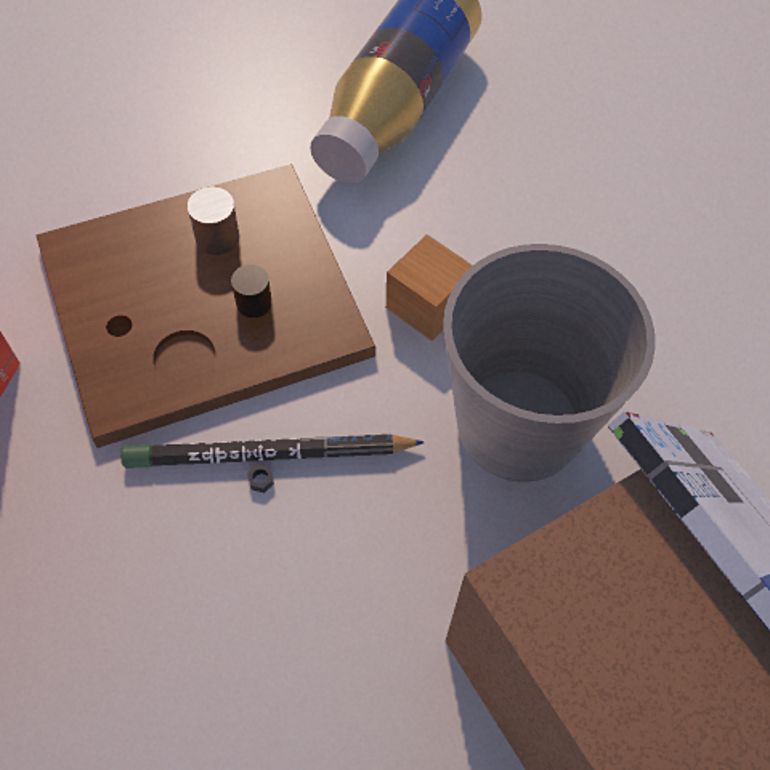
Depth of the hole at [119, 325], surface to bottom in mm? About 8 millimeters
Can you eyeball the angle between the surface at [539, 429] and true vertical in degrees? About 7 deg
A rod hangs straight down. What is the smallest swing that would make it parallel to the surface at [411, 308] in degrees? About 0 deg
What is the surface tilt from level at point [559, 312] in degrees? About 81 deg
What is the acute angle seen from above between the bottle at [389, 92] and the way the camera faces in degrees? About 25 deg
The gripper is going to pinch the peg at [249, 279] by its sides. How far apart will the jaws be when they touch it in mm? About 16 millimeters
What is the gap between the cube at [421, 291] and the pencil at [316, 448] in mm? About 52 millimeters
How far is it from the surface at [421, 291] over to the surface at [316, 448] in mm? About 81 millimeters
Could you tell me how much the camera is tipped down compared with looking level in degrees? About 61 deg
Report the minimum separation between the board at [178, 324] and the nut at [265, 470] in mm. About 33 millimeters
